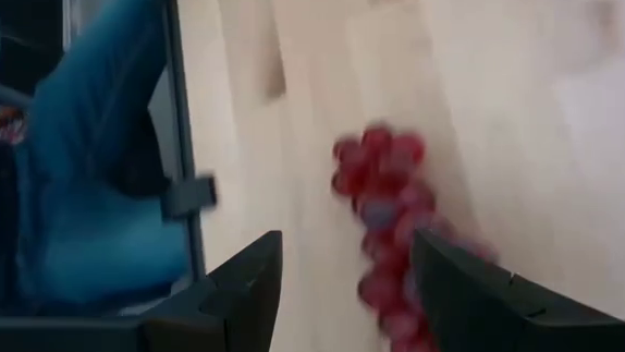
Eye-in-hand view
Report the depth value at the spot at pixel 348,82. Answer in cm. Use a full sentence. The range from the camera to the spot at pixel 348,82 is 21.4 cm.
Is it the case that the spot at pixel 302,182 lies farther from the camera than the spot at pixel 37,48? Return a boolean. false
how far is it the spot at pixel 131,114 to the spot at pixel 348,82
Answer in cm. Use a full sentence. From the spot at pixel 131,114 to the spot at pixel 348,82 it is 55.1 cm.
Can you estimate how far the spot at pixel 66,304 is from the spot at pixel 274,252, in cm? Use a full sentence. The estimated distance from the spot at pixel 66,304 to the spot at pixel 274,252 is 69.4 cm.
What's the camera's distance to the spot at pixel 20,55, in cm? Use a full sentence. Seen from the camera, the spot at pixel 20,55 lies at a depth of 174.2 cm.
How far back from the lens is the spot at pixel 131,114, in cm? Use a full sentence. The image puts the spot at pixel 131,114 at a depth of 63.5 cm.
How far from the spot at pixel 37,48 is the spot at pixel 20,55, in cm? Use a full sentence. A string stretched from the spot at pixel 20,55 to the spot at pixel 37,48 would measure 10.4 cm.
